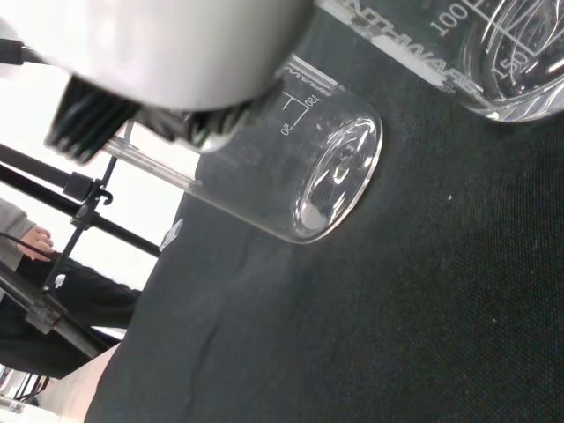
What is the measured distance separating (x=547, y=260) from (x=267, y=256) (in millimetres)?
149

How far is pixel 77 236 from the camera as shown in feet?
2.111

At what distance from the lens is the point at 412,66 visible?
5.21 inches

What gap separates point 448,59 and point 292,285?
10.8 centimetres

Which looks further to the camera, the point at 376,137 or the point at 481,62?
the point at 376,137

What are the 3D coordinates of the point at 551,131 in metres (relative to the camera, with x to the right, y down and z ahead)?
(0.059, -0.018, 0.121)

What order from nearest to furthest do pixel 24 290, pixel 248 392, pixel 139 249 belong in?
pixel 248 392 < pixel 24 290 < pixel 139 249

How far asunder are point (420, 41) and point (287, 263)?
4.60 inches

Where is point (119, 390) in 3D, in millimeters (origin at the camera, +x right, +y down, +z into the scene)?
(-113, 123, 373)

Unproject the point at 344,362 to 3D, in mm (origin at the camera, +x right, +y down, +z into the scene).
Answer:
(17, 42, 150)

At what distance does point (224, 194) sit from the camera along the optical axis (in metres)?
0.207

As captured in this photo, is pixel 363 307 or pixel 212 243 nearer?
pixel 363 307

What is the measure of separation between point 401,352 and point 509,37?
75 mm

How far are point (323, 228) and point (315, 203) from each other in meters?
0.020

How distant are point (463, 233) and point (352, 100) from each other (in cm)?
9.9

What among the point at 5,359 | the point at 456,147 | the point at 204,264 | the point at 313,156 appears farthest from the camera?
the point at 5,359

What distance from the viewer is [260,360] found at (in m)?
0.198

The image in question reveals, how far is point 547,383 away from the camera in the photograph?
93 millimetres

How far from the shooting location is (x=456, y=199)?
0.456ft

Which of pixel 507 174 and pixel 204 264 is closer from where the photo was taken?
pixel 507 174

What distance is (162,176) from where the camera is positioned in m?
0.198

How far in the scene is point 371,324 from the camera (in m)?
0.147

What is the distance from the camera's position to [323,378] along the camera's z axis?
0.155m
